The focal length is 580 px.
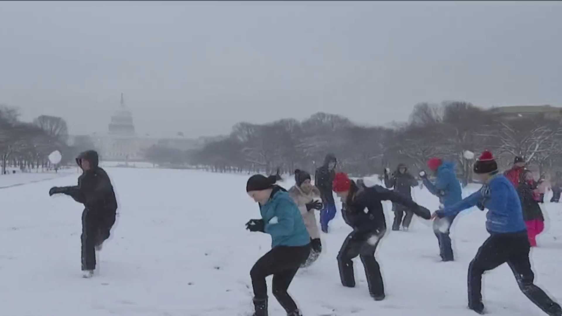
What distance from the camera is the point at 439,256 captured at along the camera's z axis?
9656 mm

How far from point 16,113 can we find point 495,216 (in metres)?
83.7

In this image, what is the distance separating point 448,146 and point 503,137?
5.83m

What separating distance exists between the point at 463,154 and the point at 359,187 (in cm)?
4946

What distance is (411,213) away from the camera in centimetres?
1354

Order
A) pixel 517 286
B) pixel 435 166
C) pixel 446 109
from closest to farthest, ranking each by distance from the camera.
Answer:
pixel 517 286, pixel 435 166, pixel 446 109

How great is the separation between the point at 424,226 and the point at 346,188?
838 cm

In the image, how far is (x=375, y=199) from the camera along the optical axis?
6.67m

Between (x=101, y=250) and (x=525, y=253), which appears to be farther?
(x=101, y=250)

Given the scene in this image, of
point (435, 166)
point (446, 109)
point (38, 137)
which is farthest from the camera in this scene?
point (38, 137)

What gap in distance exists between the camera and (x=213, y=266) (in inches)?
338

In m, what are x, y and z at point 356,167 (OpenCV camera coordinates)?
(9.22, 1.15, 70.12)

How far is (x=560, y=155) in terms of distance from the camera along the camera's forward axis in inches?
1961

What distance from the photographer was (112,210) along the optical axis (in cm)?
791

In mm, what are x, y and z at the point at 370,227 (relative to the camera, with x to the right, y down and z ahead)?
(1050, 813, 6785)

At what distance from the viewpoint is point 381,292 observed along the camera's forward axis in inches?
267

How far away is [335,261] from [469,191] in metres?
30.5

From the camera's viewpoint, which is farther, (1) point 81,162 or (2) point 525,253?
(1) point 81,162

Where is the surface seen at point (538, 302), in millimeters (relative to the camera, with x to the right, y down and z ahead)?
(2595, 1462, 5824)

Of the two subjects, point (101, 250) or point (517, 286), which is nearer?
point (517, 286)

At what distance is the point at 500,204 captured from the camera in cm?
597

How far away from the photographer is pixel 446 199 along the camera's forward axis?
372 inches

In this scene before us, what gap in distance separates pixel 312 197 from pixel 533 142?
154 feet
